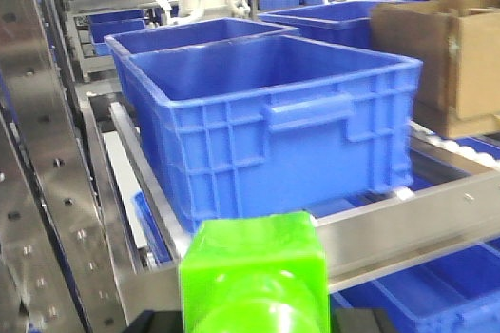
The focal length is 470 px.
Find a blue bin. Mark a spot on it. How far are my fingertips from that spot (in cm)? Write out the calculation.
Where the fingertips would meet: at (255, 324), depth ~ 12.0 cm
Blue bin: at (276, 124), depth ~ 52.4 cm
Forward = object depth - fingertip depth = 52.4 - 12.0 = 40.4 cm
Right of the fingertips ~ 2.4 cm
Down from the fingertips ~ -12.3 cm
Distance = sqrt(forward**2 + right**2 + down**2) = sqrt(40.4**2 + 2.4**2 + (-12.3)**2) = 42.3 cm
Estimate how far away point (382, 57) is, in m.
0.634
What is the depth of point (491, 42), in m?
0.719
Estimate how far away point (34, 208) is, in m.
0.536
